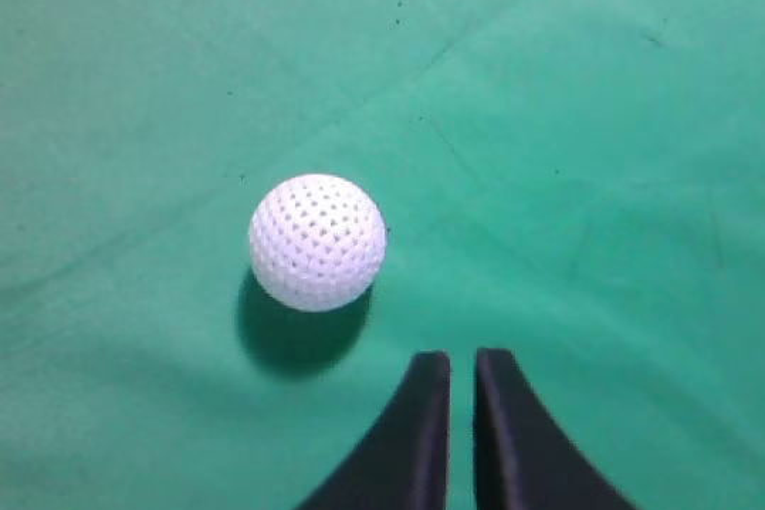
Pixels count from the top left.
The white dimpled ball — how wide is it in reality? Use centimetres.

About 3.8 centimeters, judging by the image.

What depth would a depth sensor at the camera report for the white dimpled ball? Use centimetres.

I'd estimate 19.1 centimeters.

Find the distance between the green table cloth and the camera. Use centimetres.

It's 24.3 centimeters away.

